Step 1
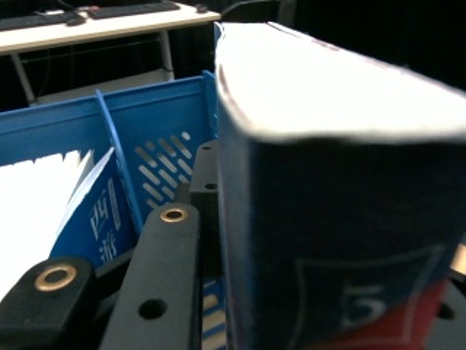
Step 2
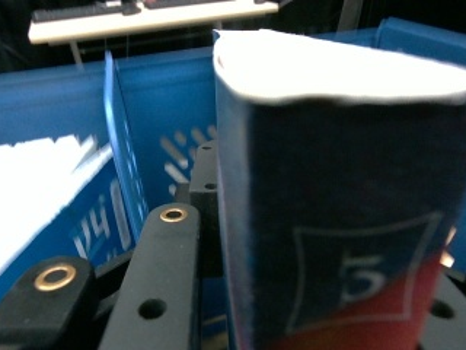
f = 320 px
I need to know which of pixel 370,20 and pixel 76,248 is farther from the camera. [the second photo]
Pixel 370,20.
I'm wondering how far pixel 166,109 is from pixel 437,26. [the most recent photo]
Around 1172mm.
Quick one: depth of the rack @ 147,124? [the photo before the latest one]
Around 258mm.
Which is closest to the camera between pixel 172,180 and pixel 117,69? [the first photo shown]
Pixel 172,180.
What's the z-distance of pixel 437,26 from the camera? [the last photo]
Around 1018mm.
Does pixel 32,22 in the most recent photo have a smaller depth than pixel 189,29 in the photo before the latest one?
Yes.
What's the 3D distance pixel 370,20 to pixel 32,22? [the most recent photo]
Around 1298mm.
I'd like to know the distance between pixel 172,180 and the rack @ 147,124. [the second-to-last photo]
Around 59mm.
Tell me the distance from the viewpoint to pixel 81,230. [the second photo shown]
Around 128mm.
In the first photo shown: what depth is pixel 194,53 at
Around 1979mm.
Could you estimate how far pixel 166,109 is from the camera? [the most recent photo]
Around 190mm.
